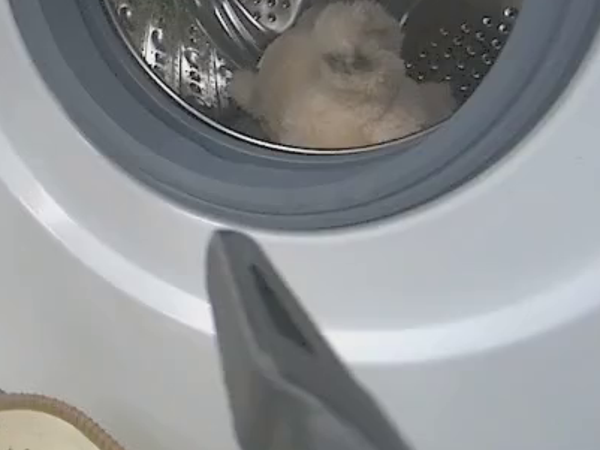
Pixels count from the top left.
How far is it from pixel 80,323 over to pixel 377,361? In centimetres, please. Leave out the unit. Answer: 23.4
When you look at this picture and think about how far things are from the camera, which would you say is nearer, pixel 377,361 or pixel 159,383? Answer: pixel 377,361
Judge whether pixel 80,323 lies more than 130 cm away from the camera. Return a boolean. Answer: false
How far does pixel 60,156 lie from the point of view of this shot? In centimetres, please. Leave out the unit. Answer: 51.7
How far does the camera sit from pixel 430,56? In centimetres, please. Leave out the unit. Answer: 76.0
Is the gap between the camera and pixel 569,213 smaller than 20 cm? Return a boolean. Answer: false
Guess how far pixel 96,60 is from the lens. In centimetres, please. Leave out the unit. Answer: 51.1
